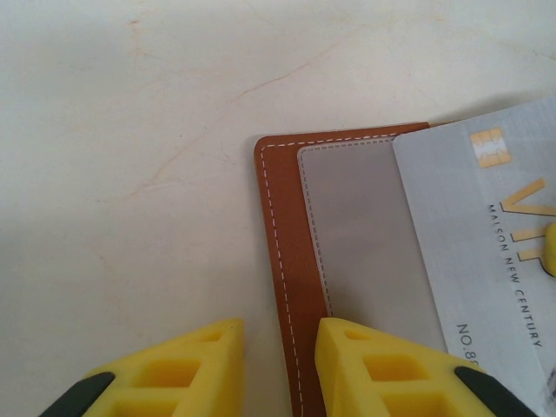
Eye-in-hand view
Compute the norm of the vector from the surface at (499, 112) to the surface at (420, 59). About 3.2 cm.
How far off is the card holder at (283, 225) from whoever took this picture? It's about 10.2 cm away.
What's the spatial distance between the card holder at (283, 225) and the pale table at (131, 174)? Straight line: 4.8 cm.
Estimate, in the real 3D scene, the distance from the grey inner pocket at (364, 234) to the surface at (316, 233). The distance is about 1.5 cm.
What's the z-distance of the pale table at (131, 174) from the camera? The camera is 10.2 cm from the pale table at (131, 174).
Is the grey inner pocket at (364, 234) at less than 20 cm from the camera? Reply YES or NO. YES.
